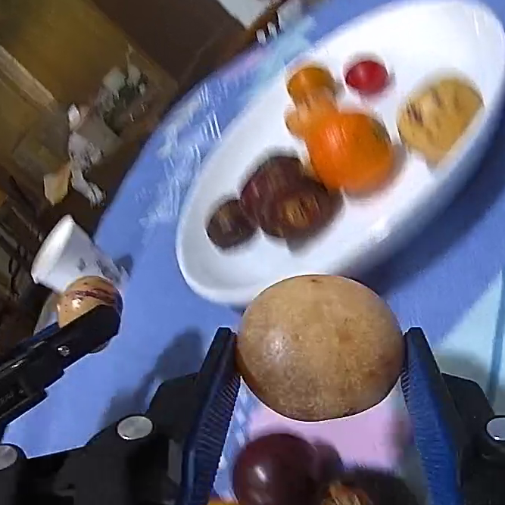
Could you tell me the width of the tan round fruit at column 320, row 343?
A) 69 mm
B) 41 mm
B
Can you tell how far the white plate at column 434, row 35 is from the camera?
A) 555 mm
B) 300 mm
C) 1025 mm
B
